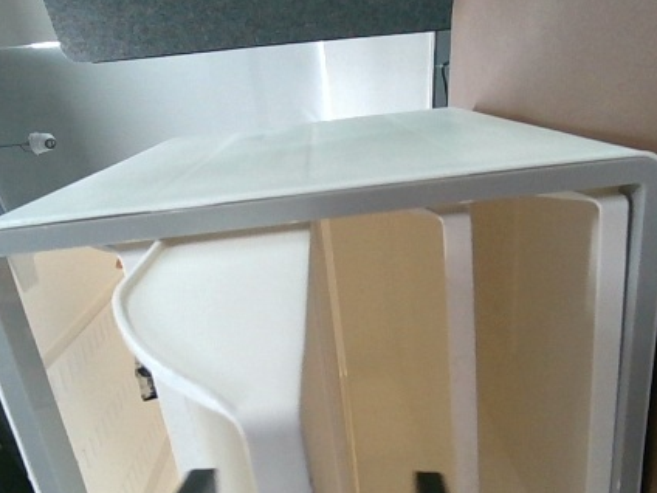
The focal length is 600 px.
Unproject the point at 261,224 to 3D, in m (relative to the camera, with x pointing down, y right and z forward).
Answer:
(-0.008, -0.026, 0.238)

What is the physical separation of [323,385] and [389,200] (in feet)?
0.266

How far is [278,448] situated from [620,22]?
0.264 m

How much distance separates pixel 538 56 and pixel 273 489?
0.355 metres

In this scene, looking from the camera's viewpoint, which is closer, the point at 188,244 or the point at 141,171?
the point at 188,244

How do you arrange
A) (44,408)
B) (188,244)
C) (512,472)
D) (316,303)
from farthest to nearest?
(512,472) → (44,408) → (188,244) → (316,303)

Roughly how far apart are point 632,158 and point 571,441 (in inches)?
6.79

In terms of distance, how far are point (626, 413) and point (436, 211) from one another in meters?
0.133

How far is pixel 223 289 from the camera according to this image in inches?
7.68

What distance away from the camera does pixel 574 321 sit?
0.308 m

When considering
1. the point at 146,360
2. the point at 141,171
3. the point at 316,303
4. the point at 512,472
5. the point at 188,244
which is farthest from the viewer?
the point at 512,472

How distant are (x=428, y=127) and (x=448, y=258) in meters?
0.171

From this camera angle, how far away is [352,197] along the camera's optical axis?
9.30 inches

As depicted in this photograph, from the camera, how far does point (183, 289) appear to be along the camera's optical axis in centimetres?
19.8

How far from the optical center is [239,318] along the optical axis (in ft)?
0.553

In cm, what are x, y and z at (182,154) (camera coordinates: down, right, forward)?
(-6.3, -10.2, 42.7)

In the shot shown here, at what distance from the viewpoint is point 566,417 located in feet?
1.087

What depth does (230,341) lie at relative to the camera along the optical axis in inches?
6.10

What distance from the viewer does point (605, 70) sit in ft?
0.993

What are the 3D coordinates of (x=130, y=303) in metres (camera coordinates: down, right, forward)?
(0.018, -0.062, 0.189)

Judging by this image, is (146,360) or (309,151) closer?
(146,360)

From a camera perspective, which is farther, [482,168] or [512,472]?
[512,472]

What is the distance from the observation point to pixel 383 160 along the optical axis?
29.0cm
